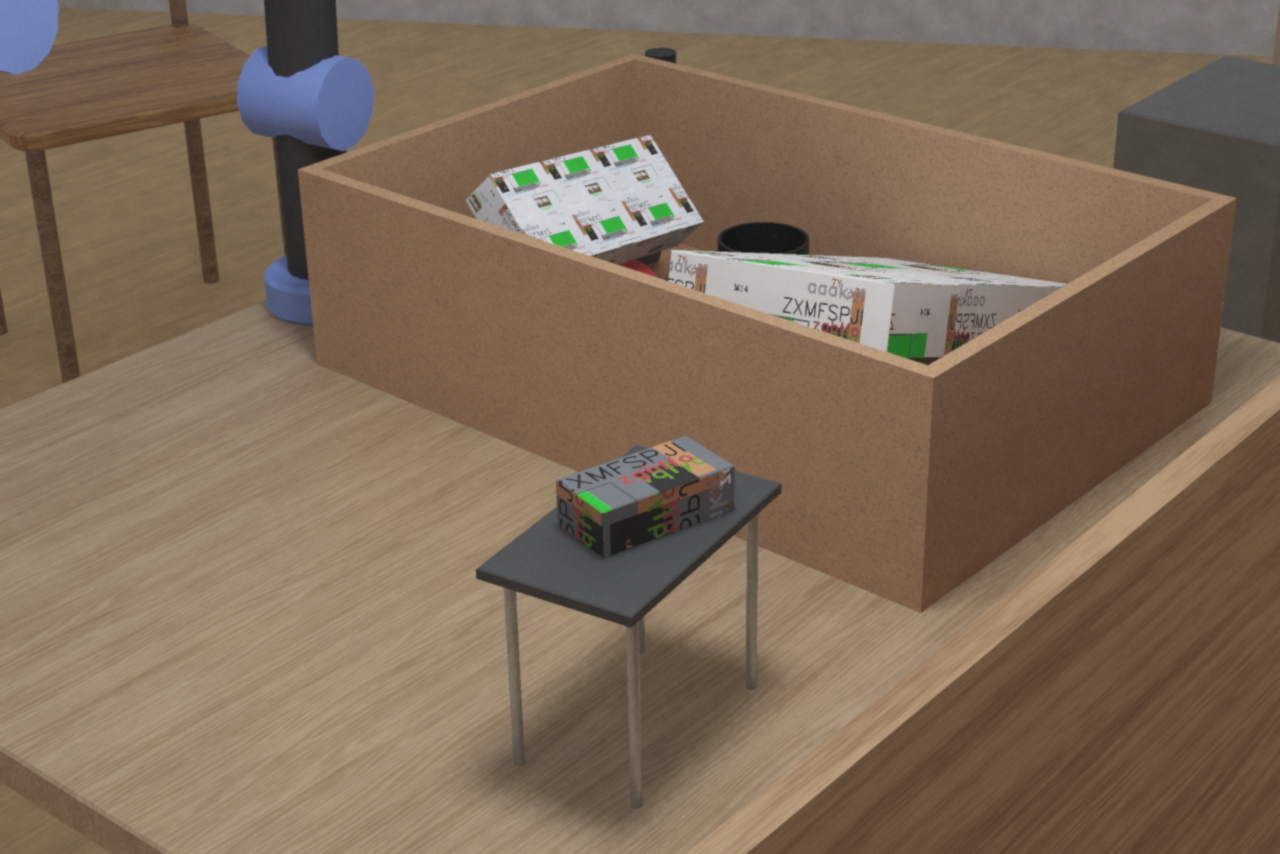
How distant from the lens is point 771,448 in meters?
1.360

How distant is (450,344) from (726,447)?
0.272 m

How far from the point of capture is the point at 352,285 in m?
1.607

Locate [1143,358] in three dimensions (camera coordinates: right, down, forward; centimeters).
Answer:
(36.4, -5.0, 146.8)

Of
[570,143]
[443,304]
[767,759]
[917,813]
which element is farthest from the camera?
[570,143]

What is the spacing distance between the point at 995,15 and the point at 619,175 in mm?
3324

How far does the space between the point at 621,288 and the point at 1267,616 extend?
0.482 meters

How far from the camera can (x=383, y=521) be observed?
1.442 meters

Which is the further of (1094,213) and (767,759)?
(1094,213)

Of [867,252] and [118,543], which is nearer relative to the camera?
[118,543]

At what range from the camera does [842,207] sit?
174.9 centimetres

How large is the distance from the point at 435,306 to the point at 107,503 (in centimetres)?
28.4

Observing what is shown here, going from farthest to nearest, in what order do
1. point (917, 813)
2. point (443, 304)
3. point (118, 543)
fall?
point (443, 304) → point (118, 543) → point (917, 813)

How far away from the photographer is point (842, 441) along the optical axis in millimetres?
1314

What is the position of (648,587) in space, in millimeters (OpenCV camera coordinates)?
(5, 86, 1092)

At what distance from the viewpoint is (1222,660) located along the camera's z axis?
1.272m

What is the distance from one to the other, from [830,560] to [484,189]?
1.362 ft

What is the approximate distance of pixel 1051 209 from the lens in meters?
1.607

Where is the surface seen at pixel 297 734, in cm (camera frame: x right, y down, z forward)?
(-20.5, 18.4, 121.4)

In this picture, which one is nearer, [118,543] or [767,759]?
[767,759]

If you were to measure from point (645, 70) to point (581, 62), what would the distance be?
2922 mm

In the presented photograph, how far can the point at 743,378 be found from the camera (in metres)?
1.354

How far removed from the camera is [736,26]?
488.9 cm
